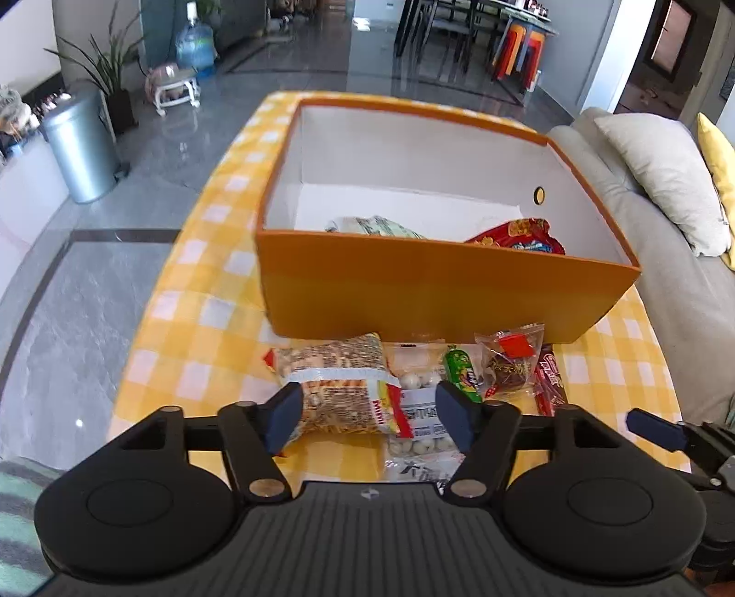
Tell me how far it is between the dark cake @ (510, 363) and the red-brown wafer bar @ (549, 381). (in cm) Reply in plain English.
The distance separating the dark cake @ (510, 363) and the red-brown wafer bar @ (549, 381) is roughly 5.3 centimeters.
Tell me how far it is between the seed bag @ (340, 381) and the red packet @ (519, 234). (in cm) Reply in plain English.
The distance separating the seed bag @ (340, 381) and the red packet @ (519, 234) is roughly 20.1 centimeters.
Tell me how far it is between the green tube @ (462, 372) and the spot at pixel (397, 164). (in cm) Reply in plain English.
The distance separating the green tube @ (462, 372) and the spot at pixel (397, 164) is roughly 24.6 centimeters.
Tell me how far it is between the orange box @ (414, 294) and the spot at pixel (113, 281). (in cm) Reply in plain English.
The distance separating the orange box @ (414, 294) and the spot at pixel (113, 281) is roughly 89.5 centimeters.
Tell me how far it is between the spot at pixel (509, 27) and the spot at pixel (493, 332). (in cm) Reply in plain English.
The distance separating the spot at pixel (509, 27) and the spot at pixel (493, 332) is roughly 277.7 centimeters.
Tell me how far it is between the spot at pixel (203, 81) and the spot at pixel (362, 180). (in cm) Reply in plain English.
The distance separating the spot at pixel (203, 81) and the spot at pixel (362, 180) is roughly 207.9 centimeters.
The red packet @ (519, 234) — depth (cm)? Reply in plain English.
The camera depth at the red packet @ (519, 234) is 28.1 centimeters.
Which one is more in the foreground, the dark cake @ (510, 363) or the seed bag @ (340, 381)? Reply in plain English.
Comparing the dark cake @ (510, 363) with the seed bag @ (340, 381), the nearer to the camera is the seed bag.
